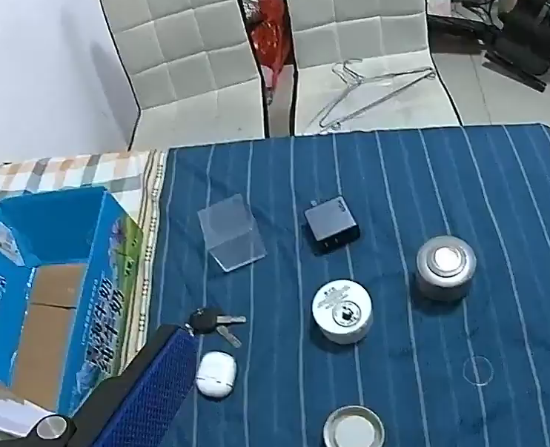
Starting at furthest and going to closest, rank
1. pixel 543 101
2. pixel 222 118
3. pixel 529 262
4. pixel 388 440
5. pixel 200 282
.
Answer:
pixel 543 101 → pixel 222 118 → pixel 200 282 → pixel 529 262 → pixel 388 440

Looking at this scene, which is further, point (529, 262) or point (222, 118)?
point (222, 118)

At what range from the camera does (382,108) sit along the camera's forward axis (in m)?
1.10

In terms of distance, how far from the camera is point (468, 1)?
1.89 meters

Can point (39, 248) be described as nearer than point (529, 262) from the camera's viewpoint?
No

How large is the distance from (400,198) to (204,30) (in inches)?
33.25

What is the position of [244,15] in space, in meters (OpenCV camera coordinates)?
(-0.104, -0.551, 1.148)

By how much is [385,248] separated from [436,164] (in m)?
0.15

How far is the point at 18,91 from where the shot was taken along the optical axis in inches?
38.98

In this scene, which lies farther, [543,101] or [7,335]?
[543,101]

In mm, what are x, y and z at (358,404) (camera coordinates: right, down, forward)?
(83, 198, 468)

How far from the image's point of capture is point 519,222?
0.53m

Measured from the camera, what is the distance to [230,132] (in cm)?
118.8

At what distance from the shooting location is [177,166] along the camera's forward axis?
2.380ft

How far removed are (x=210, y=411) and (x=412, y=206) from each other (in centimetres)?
36.6

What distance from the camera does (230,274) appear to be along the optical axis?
59.5 cm

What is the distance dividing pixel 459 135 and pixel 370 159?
140 millimetres

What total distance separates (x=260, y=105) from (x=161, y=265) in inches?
28.01

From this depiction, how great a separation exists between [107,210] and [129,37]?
805 mm

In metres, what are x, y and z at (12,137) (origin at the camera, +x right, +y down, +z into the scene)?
(-0.661, -0.193, 0.982)

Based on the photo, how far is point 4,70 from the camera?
0.93m

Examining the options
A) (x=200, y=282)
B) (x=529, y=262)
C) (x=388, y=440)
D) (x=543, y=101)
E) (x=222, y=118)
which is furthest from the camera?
(x=543, y=101)

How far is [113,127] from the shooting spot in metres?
1.44
